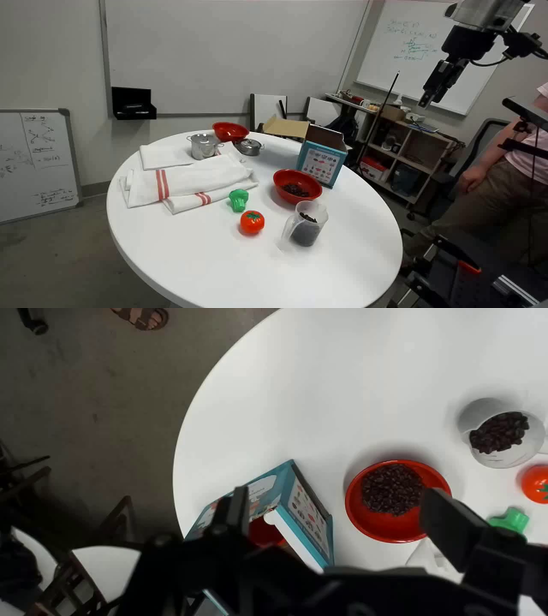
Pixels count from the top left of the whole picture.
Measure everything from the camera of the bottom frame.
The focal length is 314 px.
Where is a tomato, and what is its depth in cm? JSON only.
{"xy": [536, 484], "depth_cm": 47.4}
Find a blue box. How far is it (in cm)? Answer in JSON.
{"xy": [308, 513], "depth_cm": 51.8}
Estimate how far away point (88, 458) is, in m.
1.719
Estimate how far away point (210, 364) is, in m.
1.318
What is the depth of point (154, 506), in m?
1.776
